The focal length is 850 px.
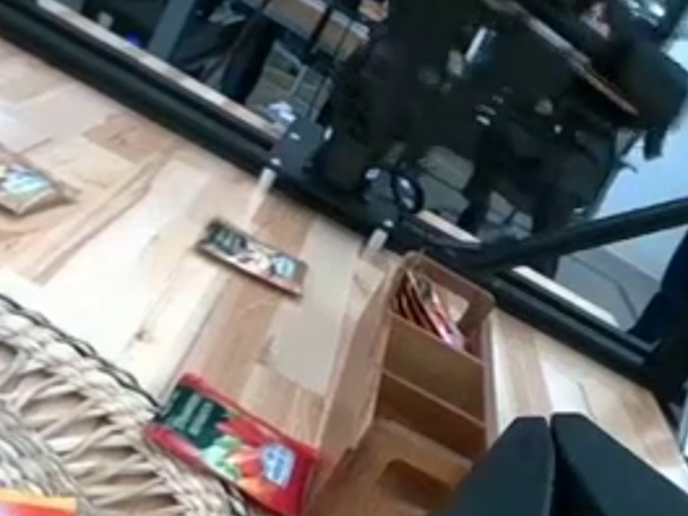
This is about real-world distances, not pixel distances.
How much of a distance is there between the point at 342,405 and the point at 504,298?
352mm

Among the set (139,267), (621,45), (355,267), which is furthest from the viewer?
(355,267)

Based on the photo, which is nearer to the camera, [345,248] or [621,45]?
[621,45]

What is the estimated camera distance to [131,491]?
34.0cm

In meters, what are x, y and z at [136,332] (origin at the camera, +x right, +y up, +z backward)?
(-0.103, -0.039, -0.451)

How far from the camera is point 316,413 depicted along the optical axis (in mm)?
462

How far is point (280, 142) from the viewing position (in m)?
0.787

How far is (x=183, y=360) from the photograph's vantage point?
1.470 ft

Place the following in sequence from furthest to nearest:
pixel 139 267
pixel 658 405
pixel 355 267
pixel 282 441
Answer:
1. pixel 658 405
2. pixel 355 267
3. pixel 139 267
4. pixel 282 441

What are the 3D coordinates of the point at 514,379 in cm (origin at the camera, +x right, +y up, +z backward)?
(13.5, -9.5, -64.6)

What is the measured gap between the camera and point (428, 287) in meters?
0.554

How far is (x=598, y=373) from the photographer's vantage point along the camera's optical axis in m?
0.753

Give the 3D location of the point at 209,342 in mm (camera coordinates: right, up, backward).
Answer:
(-71, -47, -476)

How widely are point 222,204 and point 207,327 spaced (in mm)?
186

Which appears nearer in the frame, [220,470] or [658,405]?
[220,470]

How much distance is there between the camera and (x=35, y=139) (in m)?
0.595

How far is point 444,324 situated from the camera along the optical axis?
0.538 m

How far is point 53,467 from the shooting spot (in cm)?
33.3

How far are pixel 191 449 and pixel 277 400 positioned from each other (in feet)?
0.295

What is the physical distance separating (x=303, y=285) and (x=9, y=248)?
198 millimetres

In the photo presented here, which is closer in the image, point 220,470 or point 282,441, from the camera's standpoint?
point 220,470

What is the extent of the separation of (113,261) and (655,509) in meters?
0.459

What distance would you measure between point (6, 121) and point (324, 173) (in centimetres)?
26.7
